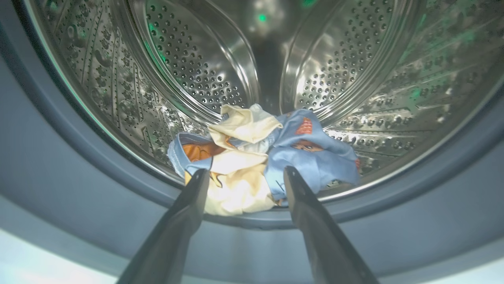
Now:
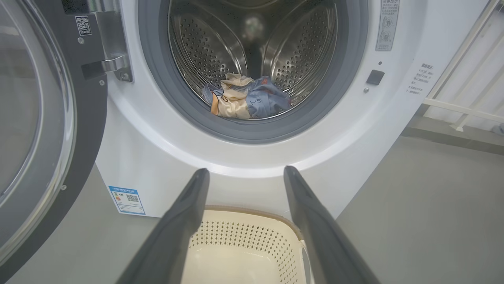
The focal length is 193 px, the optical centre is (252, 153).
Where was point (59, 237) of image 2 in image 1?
out of view
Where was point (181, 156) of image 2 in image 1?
out of view
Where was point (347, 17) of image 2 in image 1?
out of view
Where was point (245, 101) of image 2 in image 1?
[264, 181]
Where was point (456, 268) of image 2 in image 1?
out of view
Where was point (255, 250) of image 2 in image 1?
out of view
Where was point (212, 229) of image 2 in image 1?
out of view
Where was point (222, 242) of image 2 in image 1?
out of view
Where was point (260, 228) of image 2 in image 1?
out of view
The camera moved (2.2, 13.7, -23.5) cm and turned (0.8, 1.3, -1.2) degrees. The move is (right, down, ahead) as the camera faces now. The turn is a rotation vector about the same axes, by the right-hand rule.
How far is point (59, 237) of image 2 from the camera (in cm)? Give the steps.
Match in image 1: out of view, so can't triangulate
Depth ≈ 45.8 cm
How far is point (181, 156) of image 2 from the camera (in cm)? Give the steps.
Match in image 1: out of view, so can't triangulate
Depth ≈ 38.9 cm
